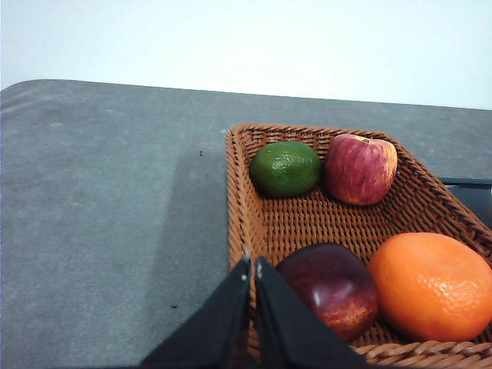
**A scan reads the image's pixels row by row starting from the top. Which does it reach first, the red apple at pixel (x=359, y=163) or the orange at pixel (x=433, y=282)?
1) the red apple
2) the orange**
1)

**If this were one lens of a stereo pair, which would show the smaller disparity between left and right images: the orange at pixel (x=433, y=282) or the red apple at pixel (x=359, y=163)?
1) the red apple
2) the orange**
1)

